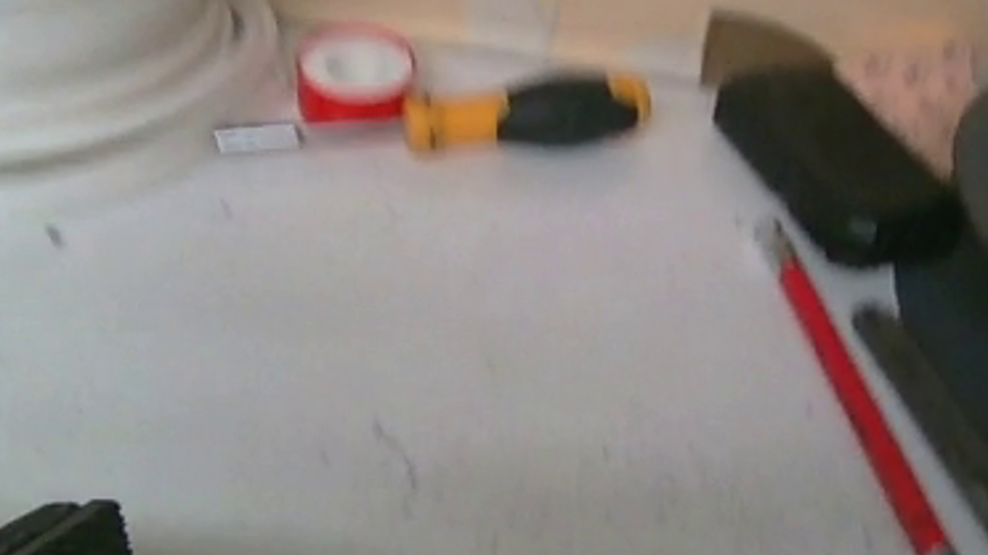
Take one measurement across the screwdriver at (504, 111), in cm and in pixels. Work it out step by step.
Actual size ≈ 10.8 cm
Opposite edges: (404, 114), (648, 109)
Apparent size = sqrt((648 - 404)^2 + (114 - 109)^2) = 244 px
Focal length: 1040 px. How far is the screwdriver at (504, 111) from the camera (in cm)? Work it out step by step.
Depth = focal length * actual size / apparent size = 1040 * 10.8 / 244 = 46.0 cm
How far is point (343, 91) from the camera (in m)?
0.429
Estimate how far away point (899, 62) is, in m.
0.516
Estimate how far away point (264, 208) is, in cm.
40.2
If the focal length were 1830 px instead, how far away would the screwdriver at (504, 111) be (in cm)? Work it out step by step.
Depth = focal length * actual size / apparent size = 1830 * 10.8 / 244 = 81.0 cm
